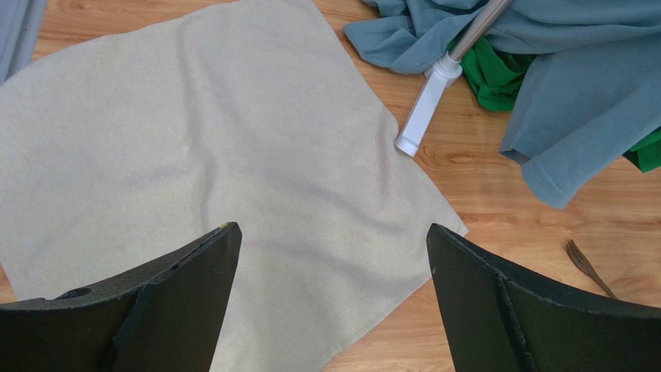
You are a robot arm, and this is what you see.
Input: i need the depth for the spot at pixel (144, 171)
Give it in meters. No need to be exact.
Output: Roughly 0.39 meters.
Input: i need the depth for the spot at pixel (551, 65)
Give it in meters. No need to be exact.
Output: Roughly 0.40 meters.
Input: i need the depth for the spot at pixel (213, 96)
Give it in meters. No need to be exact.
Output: Roughly 0.44 meters.
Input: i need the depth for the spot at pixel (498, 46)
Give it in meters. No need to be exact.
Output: Roughly 0.47 meters.
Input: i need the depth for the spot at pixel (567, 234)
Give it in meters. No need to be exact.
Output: Roughly 0.52 meters.
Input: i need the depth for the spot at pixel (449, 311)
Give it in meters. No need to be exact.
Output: Roughly 0.12 meters.
